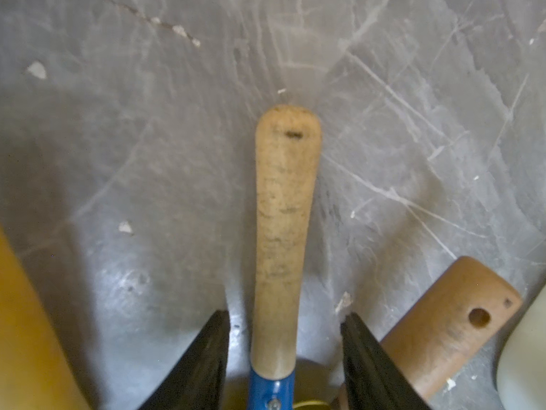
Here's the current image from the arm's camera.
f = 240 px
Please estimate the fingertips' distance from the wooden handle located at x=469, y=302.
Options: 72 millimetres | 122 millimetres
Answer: 72 millimetres
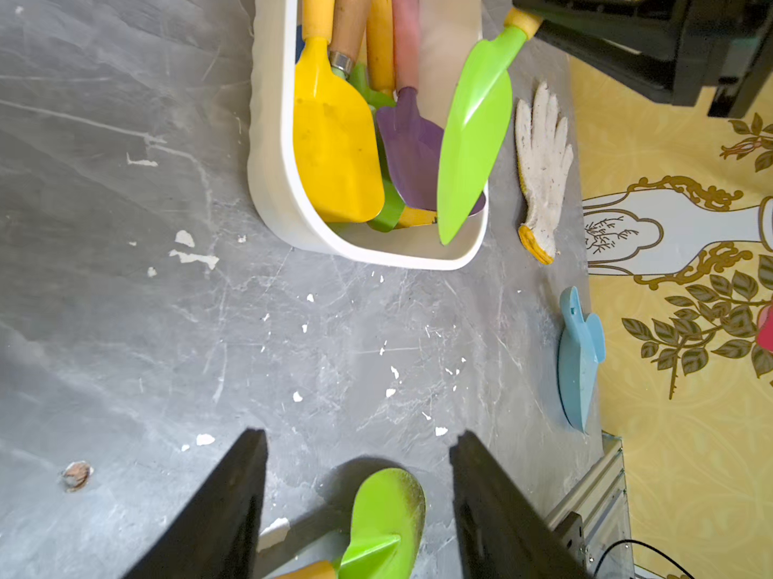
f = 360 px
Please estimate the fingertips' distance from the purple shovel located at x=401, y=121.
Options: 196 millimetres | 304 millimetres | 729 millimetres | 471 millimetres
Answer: 196 millimetres
